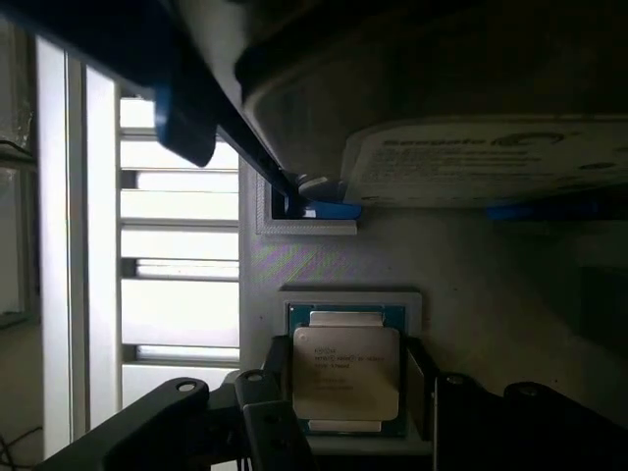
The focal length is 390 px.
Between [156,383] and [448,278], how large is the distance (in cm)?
14.0

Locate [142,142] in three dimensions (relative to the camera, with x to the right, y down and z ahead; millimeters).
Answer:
(-77, -44, 173)

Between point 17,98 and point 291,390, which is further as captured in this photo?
point 17,98

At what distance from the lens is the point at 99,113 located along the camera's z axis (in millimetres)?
173

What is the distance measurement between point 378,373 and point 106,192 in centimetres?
14.1

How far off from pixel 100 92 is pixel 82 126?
17 millimetres

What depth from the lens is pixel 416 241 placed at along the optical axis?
0.529ft

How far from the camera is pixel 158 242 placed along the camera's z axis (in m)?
0.175

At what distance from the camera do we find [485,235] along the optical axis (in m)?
0.160

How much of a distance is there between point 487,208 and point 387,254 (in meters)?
0.045

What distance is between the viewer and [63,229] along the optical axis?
0.174 metres

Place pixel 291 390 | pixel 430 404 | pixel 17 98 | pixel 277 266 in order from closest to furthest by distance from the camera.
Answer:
pixel 430 404 → pixel 291 390 → pixel 277 266 → pixel 17 98

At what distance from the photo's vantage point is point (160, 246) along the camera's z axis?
17.5 centimetres

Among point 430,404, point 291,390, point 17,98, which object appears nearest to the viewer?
point 430,404

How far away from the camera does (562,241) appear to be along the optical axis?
6.26 inches

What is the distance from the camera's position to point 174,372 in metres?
0.178

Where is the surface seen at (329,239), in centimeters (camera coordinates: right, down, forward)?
(0.7, 0.0, 16.3)

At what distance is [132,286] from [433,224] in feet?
0.447

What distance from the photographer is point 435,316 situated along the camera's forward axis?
16.3cm

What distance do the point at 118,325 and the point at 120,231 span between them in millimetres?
44

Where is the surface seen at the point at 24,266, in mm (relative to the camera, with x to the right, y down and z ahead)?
(-708, 64, 935)

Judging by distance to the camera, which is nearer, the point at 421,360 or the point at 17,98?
the point at 421,360

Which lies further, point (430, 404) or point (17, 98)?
point (17, 98)
